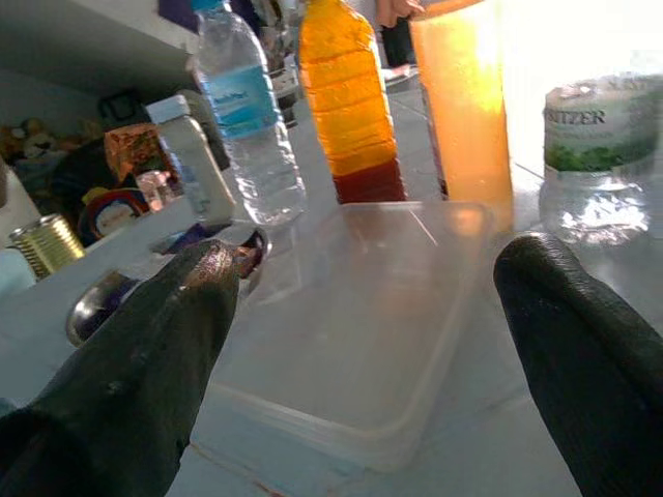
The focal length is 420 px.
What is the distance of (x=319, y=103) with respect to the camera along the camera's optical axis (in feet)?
1.030

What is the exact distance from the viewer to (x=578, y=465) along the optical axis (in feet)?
0.235

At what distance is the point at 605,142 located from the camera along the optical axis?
23.6 cm

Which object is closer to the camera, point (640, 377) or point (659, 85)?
point (640, 377)

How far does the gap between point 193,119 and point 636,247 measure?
0.400 metres

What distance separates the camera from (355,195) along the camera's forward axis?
34.8 cm

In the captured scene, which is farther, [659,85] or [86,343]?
[659,85]

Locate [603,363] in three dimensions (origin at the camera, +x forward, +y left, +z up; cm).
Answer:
(6.3, -4.1, -1.8)

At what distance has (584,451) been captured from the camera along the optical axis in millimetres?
70

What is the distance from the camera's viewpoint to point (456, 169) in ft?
0.958

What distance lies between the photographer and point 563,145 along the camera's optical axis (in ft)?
0.837

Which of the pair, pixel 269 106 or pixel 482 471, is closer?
pixel 482 471

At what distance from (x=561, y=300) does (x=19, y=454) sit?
0.270 feet

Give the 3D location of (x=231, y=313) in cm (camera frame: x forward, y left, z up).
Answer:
(9.2, 2.2, -1.5)

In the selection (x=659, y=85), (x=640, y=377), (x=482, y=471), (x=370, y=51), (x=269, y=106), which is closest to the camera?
(x=640, y=377)

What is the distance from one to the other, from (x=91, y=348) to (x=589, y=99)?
0.880 ft

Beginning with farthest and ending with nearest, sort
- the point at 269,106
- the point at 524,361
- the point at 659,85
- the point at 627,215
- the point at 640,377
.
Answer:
the point at 269,106
the point at 627,215
the point at 659,85
the point at 524,361
the point at 640,377

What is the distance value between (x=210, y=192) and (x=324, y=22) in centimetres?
22.2

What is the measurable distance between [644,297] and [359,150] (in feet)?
0.677

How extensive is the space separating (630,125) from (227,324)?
241 mm

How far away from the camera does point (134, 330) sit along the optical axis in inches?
2.45

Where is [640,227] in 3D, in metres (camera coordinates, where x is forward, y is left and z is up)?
(0.248, -0.184, 0.011)

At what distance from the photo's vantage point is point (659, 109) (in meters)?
0.212
